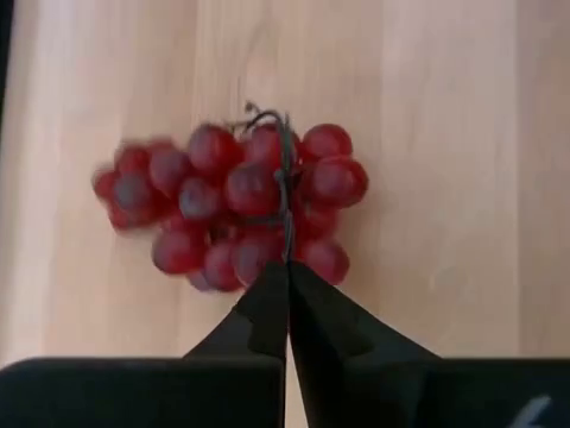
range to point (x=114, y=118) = 21.1cm
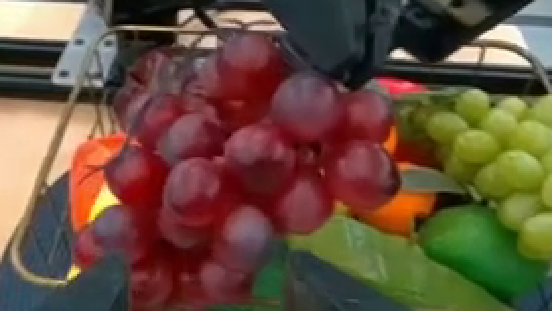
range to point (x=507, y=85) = 60.7cm
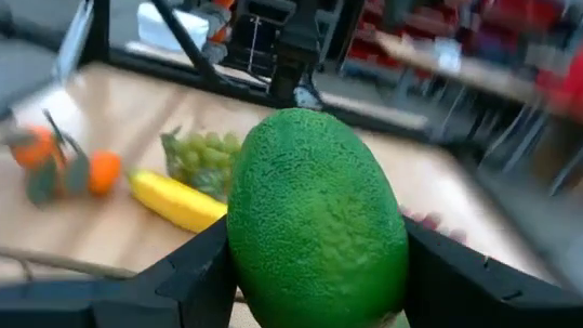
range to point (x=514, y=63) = 315.2cm
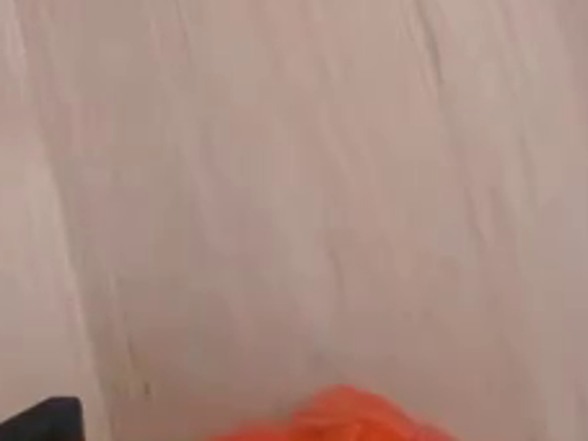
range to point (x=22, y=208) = 18.3cm
